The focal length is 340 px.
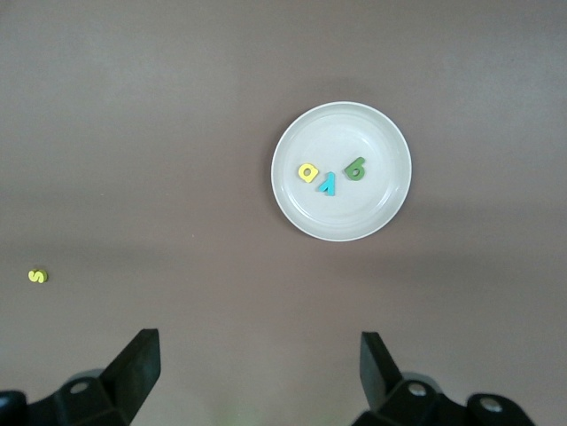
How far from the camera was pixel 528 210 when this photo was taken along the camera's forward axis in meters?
0.511

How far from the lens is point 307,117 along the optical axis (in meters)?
0.473

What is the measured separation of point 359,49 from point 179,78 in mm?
253

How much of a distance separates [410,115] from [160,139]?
36.2cm

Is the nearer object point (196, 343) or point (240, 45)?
point (240, 45)

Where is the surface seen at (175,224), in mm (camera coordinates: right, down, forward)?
(-171, 15, 532)

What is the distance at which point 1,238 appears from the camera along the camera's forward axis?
1.787 feet

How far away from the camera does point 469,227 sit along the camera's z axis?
0.520m

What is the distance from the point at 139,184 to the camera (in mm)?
518

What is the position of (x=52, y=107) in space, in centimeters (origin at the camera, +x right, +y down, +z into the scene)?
(-33.9, -15.5, 49.4)

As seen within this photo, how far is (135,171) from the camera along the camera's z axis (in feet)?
1.685

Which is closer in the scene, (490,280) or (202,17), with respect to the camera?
(202,17)

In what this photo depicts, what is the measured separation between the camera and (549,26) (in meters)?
0.454

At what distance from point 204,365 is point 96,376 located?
0.529 m

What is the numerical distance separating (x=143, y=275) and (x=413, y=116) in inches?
18.95

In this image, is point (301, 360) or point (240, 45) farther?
point (301, 360)

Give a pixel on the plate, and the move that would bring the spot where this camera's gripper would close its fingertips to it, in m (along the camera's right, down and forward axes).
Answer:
(341, 170), offset (0.092, -0.123, 0.338)

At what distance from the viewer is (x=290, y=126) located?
0.470m
